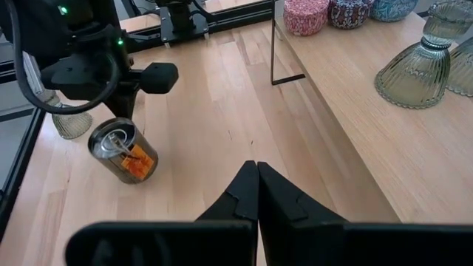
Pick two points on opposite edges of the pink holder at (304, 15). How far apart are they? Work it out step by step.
Actual size ~ 6.0 cm
Opposite edges: (283, 17), (327, 17)
Size in pixels = 327 - 283 = 44 px
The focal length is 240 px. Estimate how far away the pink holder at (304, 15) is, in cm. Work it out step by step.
Distance = focal length * actual size / size in pixels = 240 * 6.0 / 44 = 32.7 cm
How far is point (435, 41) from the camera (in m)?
0.22
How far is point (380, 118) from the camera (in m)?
0.26
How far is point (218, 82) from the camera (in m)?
0.53
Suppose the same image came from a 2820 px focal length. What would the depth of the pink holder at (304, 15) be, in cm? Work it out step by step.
Distance = focal length * actual size / size in pixels = 2820 * 6.0 / 44 = 384.5 cm
